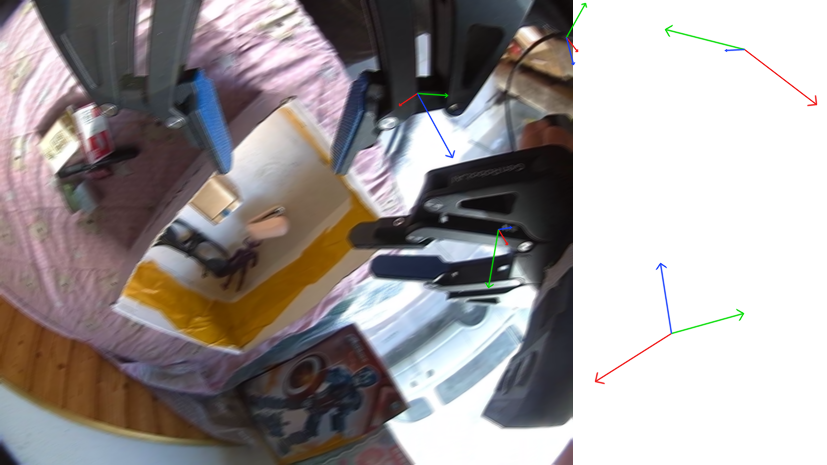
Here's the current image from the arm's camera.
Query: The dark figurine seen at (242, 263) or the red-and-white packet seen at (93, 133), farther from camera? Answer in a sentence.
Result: That would be the dark figurine.
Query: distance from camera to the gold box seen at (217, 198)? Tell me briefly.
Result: 27.2 centimeters, roughly.
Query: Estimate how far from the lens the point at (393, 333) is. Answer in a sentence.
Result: The camera is 343.7 centimeters from the point at (393, 333).
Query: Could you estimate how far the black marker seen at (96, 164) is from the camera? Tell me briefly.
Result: Roughly 22.0 centimeters.
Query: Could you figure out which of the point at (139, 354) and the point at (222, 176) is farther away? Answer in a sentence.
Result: My answer is the point at (139, 354).
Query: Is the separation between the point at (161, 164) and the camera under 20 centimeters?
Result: No
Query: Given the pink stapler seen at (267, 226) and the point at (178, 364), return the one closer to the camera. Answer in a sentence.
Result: The nearer one is the pink stapler seen at (267, 226).
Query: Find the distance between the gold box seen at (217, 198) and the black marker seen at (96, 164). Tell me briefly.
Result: Best guess: 17.0 centimeters.
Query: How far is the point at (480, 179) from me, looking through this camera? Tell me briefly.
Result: Roughly 6.7 centimeters.
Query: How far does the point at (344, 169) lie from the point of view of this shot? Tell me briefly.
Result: 11.1 centimeters.
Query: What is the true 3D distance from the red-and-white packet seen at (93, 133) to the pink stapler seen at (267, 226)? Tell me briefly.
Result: Estimated: 26.6 centimeters.
